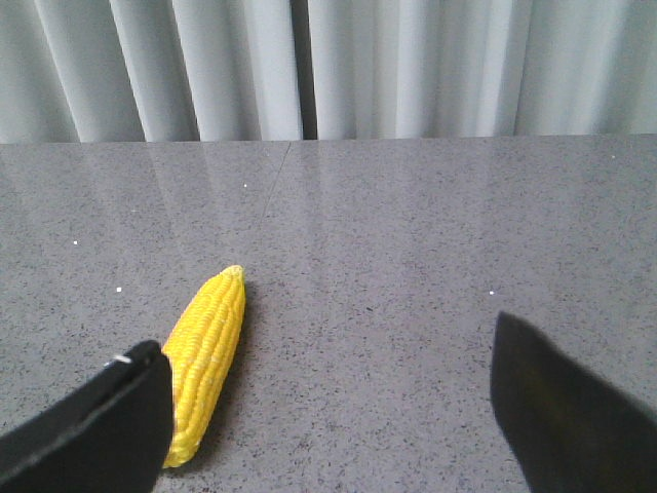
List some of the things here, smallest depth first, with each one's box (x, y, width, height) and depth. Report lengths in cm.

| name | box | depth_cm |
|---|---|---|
| yellow corn cob | [162, 265, 83, 202] | 33.9 |
| white curtain | [0, 0, 657, 143] | 72.0 |

